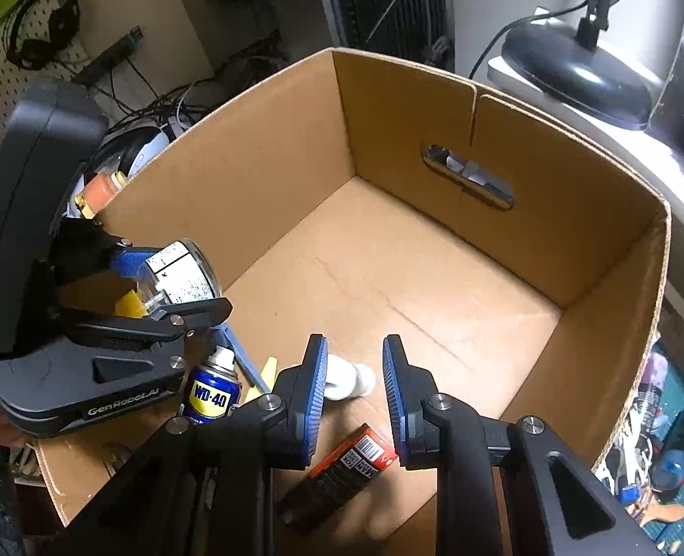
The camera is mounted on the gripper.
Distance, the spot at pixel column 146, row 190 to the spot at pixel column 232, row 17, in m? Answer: Around 0.318 meters
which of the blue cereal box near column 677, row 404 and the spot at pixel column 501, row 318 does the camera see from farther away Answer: This photo doesn't show any blue cereal box.
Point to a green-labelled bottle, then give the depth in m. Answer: This image doesn't seem to have a green-labelled bottle in it.
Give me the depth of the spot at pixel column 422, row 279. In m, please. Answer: Around 0.260 meters
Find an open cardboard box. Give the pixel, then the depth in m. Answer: column 494, row 128, 0.157 meters
